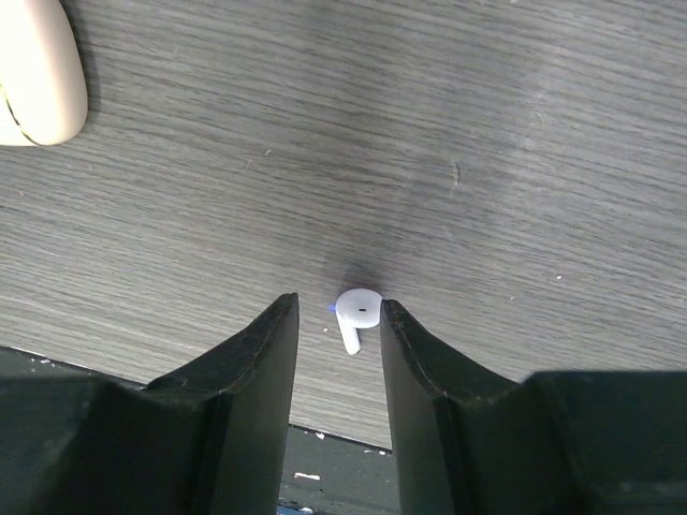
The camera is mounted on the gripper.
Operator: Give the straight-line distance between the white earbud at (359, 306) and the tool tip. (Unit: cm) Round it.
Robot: 1
